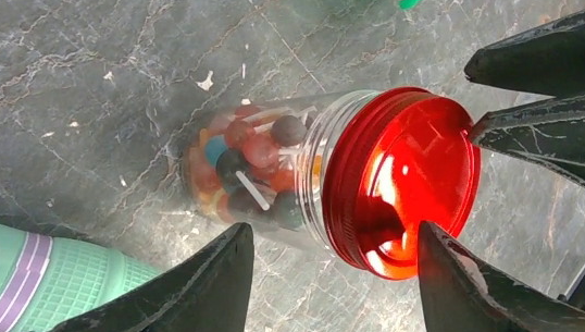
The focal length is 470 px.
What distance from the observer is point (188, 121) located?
0.240 meters

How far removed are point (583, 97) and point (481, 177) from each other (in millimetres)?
267

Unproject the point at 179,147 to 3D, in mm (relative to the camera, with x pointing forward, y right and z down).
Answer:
(238, -55, -9)

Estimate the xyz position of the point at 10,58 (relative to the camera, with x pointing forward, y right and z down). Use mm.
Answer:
(199, -112, -43)

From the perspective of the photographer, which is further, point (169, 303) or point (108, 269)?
point (108, 269)

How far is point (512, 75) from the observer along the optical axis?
0.156 metres

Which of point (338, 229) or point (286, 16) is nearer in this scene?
point (338, 229)

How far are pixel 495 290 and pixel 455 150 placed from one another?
7.3 cm

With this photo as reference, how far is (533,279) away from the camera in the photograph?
1.427ft

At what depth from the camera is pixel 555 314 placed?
7.2 cm

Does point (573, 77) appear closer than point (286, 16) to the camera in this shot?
Yes

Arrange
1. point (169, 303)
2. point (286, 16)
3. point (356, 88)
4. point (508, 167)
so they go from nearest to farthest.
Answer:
point (169, 303) < point (286, 16) < point (356, 88) < point (508, 167)

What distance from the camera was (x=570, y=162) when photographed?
149mm

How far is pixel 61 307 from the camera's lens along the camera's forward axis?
0.567 feet

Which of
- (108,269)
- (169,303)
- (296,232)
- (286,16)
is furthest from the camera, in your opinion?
(286,16)

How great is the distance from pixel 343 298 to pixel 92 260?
0.544 ft

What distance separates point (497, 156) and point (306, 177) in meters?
0.300

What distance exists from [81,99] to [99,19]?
0.036 metres

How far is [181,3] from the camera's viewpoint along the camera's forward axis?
0.235 m

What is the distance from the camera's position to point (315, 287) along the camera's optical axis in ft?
0.945

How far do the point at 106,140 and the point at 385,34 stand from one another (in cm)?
18.9

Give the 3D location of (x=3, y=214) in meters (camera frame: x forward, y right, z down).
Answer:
(0.199, -0.115, 0.020)

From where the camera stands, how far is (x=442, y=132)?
0.147 meters
